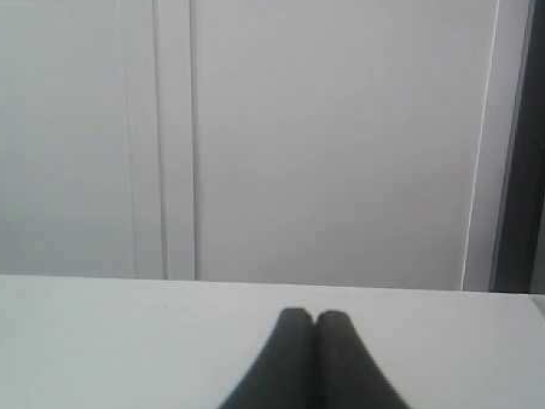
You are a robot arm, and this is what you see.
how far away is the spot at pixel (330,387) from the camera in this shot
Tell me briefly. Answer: In camera coordinates, the spot at pixel (330,387) has a depth of 8.7 cm.
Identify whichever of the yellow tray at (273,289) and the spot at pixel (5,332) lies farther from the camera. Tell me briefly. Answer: I'd need a view that shows the yellow tray, and this one doesn't.
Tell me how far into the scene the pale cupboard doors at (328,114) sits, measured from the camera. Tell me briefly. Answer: The pale cupboard doors at (328,114) lies at roughly 112.2 cm from the camera.
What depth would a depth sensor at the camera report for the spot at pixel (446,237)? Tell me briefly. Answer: The estimated depth of the spot at pixel (446,237) from the camera is 116.5 cm.
